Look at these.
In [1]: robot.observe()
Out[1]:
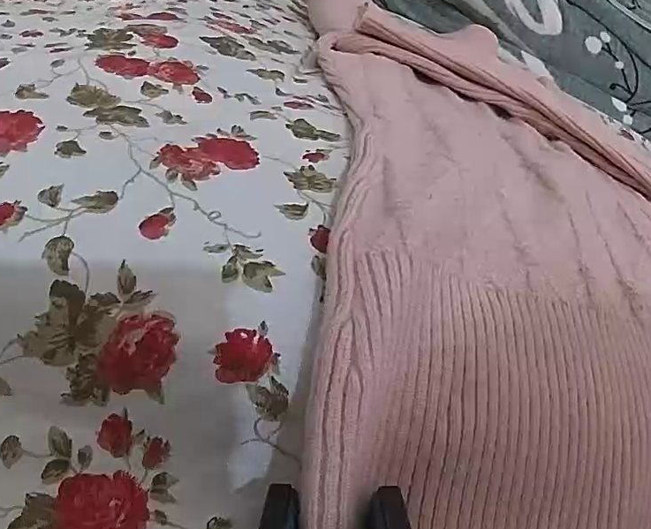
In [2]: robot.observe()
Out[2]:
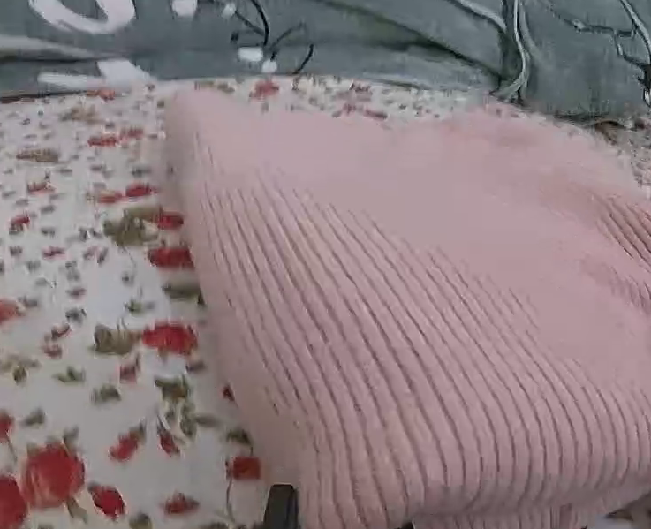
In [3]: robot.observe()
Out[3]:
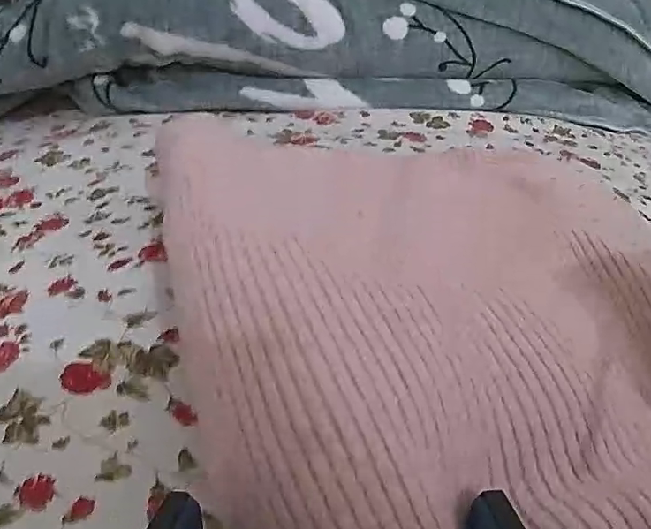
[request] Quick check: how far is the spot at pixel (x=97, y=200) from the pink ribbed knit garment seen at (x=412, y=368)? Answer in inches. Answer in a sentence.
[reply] The estimated distance from the pink ribbed knit garment seen at (x=412, y=368) to the spot at pixel (x=97, y=200) is 9.4 inches.
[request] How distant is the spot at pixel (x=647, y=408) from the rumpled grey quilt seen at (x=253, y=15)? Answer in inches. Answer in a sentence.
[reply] In the real scene, the rumpled grey quilt seen at (x=253, y=15) and the spot at pixel (x=647, y=408) are separated by 14.9 inches, point to point.
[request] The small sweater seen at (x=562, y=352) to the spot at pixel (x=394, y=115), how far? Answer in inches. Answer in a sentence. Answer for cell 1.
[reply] The small sweater seen at (x=562, y=352) and the spot at pixel (x=394, y=115) are 5.0 inches apart.
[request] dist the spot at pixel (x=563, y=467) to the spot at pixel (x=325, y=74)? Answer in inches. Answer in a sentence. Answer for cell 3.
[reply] Going straight from the spot at pixel (x=563, y=467) to the spot at pixel (x=325, y=74) covers 15.1 inches.
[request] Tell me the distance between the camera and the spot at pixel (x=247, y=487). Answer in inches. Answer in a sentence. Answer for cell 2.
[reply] Seen from the camera, the spot at pixel (x=247, y=487) lies at a depth of 5.5 inches.
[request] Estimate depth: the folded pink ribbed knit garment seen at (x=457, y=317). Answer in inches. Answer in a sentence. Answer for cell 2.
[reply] The estimated depth of the folded pink ribbed knit garment seen at (x=457, y=317) from the camera is 5.3 inches.
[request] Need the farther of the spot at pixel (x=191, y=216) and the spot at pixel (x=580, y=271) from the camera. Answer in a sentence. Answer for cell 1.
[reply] Measured from the camera, the farther of the spot at pixel (x=191, y=216) and the spot at pixel (x=580, y=271) is the spot at pixel (x=580, y=271).
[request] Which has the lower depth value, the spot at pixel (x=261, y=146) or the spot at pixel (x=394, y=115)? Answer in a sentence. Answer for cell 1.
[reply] Between the spot at pixel (x=261, y=146) and the spot at pixel (x=394, y=115), the one closer to the camera is the spot at pixel (x=261, y=146).
